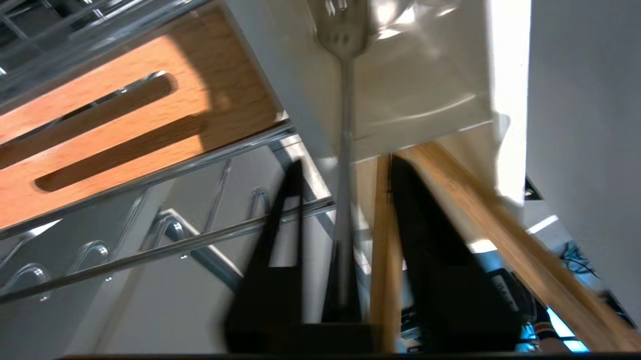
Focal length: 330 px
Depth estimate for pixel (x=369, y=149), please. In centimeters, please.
Around 12.8 cm
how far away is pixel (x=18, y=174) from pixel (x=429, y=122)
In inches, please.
Around 7.7 in
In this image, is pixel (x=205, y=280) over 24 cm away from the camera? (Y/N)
Y
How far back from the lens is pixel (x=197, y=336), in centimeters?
Around 38.6 cm
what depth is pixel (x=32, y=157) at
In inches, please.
Around 6.1 in
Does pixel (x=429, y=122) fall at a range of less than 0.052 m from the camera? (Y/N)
N
